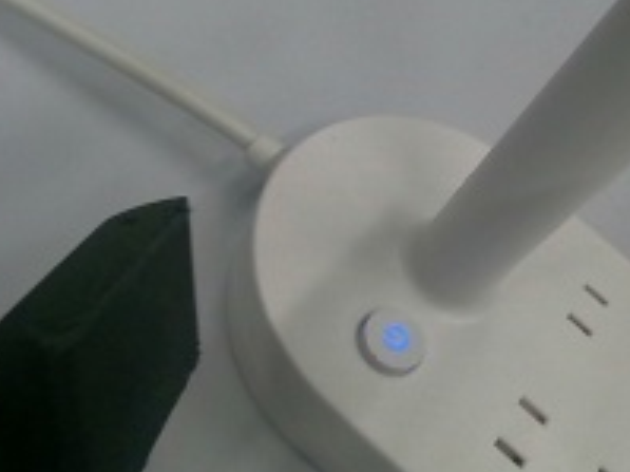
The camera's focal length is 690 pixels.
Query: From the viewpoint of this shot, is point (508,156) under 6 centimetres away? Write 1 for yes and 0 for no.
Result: 0
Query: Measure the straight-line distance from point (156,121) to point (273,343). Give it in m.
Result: approx 0.086 metres
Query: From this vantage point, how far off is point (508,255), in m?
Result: 0.151 metres or so.
